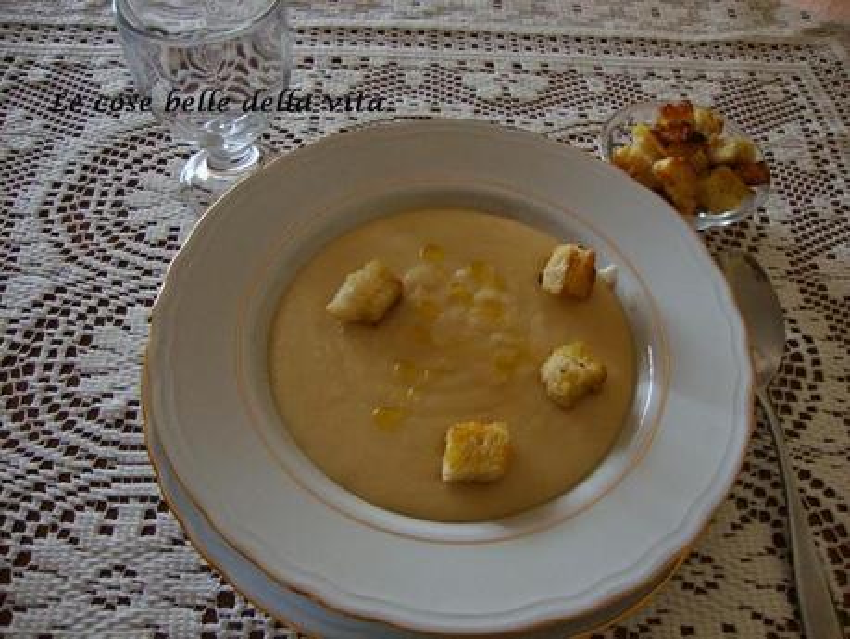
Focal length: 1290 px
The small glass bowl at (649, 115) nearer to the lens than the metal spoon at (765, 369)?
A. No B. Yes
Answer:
A. No
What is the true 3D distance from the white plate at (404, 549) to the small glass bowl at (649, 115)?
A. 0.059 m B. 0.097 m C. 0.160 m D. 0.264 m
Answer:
D. 0.264 m
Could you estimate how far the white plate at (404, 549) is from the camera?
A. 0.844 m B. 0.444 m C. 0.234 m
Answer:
B. 0.444 m
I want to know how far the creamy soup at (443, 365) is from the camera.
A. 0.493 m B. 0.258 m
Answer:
A. 0.493 m
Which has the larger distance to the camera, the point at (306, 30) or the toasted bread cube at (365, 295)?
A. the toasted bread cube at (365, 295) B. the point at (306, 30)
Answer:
B. the point at (306, 30)
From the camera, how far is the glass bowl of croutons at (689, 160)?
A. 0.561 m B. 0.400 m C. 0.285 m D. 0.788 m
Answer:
A. 0.561 m
